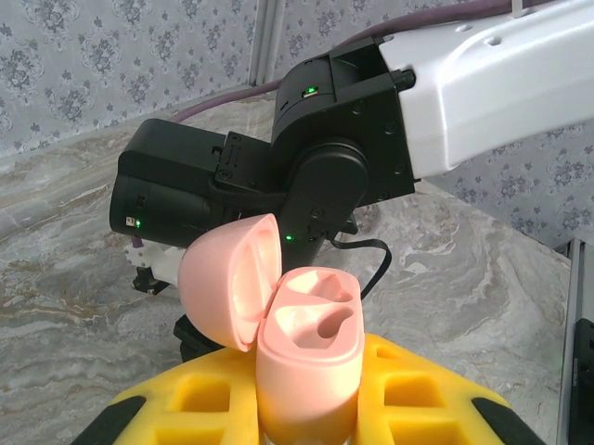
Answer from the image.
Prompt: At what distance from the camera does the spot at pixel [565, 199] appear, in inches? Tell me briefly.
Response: 25.0 inches, roughly.

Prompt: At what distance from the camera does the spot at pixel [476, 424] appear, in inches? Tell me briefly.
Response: 2.2 inches, roughly.

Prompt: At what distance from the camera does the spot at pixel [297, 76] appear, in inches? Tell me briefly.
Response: 7.6 inches, roughly.

